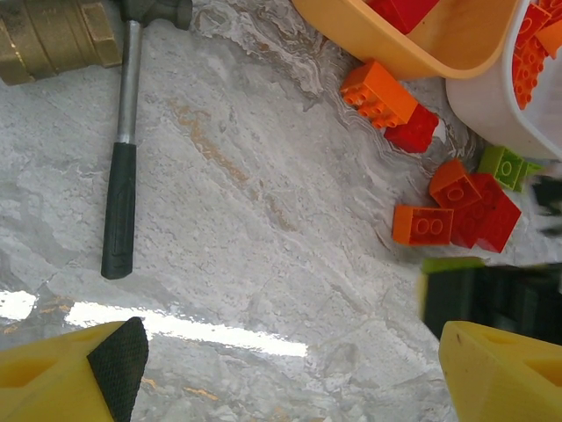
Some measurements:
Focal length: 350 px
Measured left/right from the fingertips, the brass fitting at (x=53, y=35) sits 113 mm left.
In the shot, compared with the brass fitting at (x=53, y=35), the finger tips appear lower.
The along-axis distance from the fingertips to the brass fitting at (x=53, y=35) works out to 112 mm.
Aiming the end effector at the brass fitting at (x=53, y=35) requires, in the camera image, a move up.
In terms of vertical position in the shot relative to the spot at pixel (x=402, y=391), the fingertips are further up.
